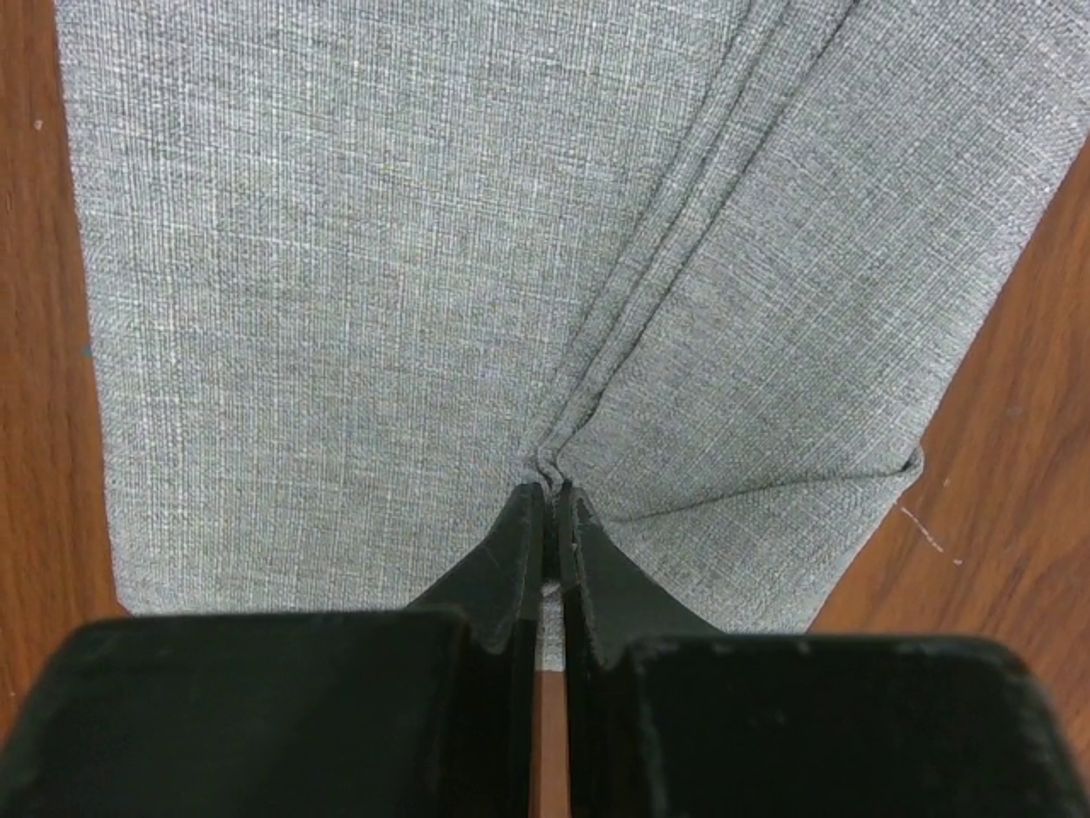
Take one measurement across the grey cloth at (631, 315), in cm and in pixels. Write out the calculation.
Physical size ≈ 19.0 cm
Edge pixels: (91, 315), (983, 315)
Size in pixels = 983 − 91 = 892 px
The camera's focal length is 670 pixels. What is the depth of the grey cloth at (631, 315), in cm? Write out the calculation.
Distance = focal length × physical size / size in pixels = 670 × 19.0 / 892 = 14.3 cm
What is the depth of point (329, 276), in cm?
14.0
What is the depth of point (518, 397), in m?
0.151
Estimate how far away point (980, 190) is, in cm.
12.9
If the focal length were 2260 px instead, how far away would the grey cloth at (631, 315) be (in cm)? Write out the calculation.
Distance = focal length × physical size / size in pixels = 2260 × 19.0 / 892 = 48.1 cm
